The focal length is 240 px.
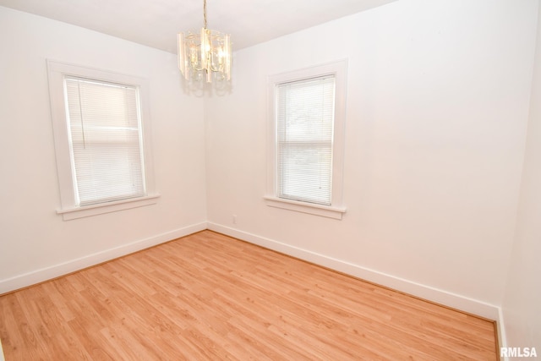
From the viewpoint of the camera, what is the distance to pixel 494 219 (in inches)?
74.4

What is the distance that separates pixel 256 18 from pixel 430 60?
1.68m

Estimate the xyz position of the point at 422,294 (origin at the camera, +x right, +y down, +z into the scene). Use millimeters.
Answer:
(1393, 1047, 2236)

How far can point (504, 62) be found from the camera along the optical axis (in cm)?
177

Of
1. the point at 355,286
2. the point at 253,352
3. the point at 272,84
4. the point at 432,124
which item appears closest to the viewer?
the point at 253,352

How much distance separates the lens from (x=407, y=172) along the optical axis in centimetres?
223

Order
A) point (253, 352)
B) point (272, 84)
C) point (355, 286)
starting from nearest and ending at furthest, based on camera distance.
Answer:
1. point (253, 352)
2. point (355, 286)
3. point (272, 84)

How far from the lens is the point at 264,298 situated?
2271 millimetres

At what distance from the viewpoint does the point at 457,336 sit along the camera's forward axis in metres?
1.80

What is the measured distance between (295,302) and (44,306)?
2.21 m

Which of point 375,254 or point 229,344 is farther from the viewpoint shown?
point 375,254

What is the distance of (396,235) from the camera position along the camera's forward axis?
2.35 metres

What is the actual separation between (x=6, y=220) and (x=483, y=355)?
4.09 metres

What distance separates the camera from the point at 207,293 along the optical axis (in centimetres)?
233

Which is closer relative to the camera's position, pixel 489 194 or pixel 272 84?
pixel 489 194

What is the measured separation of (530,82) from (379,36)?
1183 mm

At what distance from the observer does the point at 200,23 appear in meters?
2.57

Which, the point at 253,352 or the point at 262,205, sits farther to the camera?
the point at 262,205

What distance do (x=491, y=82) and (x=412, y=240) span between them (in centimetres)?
141

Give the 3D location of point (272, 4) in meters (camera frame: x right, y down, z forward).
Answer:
(0.02, -1.62, 2.24)

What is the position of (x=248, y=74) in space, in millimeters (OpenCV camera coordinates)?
(-303, -1430, 3297)

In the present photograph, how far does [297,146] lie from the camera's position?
9.76ft

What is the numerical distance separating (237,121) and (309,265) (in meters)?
2.17
